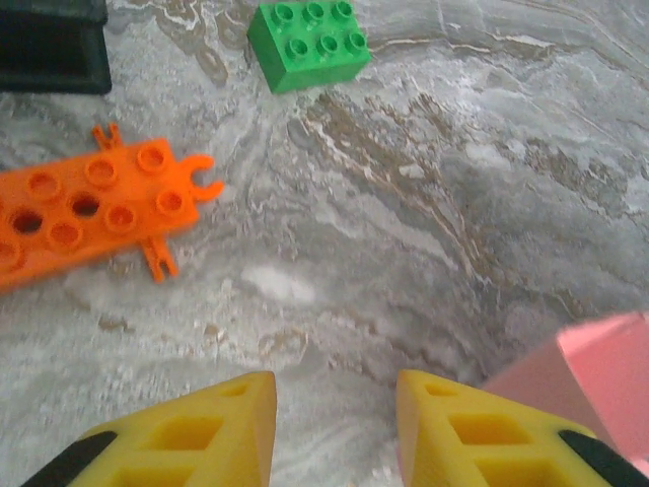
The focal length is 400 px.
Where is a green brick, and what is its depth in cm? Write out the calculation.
Pixel: (307, 43)
Endpoints: (254, 51), (361, 32)
Size in the image = √((361 − 254)² + (51 − 32)²) = 109 px
Real size ≈ 5.0 cm
Distance from the camera = focal length × real size / size in the image = 400 × 5.0 / 109 = 18.3 cm
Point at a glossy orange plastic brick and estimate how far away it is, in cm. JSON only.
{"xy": [71, 212], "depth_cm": 12.3}
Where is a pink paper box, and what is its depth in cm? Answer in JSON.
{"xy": [573, 386], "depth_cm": 11.3}
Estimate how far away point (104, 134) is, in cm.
14.8
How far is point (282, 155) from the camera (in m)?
0.181
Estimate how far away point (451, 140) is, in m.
0.233
